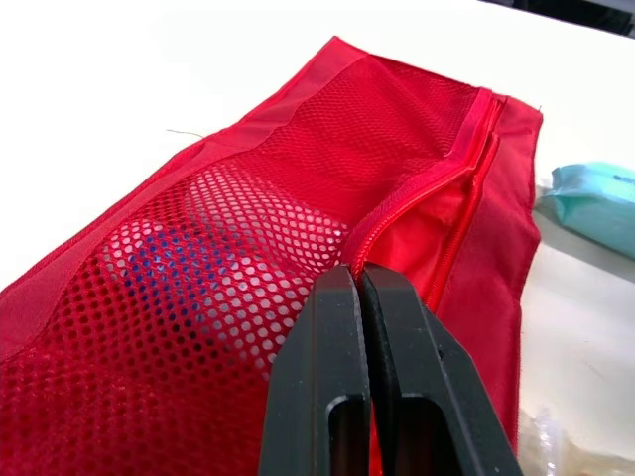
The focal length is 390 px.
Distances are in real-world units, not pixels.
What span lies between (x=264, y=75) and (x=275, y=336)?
220mm

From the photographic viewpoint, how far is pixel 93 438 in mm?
88

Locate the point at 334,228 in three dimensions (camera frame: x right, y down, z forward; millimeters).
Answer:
(6, -4, 136)

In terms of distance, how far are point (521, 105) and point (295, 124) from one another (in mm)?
160

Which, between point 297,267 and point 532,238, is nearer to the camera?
point 297,267

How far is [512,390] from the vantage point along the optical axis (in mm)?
135

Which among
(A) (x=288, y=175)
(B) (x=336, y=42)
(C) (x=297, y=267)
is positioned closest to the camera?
(C) (x=297, y=267)

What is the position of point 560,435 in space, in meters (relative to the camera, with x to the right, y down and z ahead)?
(0.081, 0.066, 0.128)

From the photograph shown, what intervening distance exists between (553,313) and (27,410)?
18.5 cm

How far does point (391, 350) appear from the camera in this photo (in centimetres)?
6.2

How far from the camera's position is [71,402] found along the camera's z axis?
0.093 meters

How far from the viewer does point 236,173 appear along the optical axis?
5.98 inches

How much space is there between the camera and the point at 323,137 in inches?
7.45

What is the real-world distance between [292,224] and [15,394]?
3.44 inches

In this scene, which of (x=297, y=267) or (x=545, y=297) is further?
(x=545, y=297)

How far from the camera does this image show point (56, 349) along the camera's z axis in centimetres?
10.2

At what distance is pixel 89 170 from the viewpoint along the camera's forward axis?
180mm

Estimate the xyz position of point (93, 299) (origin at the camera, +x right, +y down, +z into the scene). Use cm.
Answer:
(-6.5, 1.7, 11.0)

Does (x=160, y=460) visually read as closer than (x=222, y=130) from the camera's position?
Yes

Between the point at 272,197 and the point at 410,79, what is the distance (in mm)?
158

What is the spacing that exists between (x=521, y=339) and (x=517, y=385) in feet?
0.073

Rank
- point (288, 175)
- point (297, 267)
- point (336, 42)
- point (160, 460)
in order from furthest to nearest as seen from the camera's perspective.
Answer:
point (336, 42)
point (288, 175)
point (297, 267)
point (160, 460)

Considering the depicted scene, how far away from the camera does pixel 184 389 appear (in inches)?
3.74
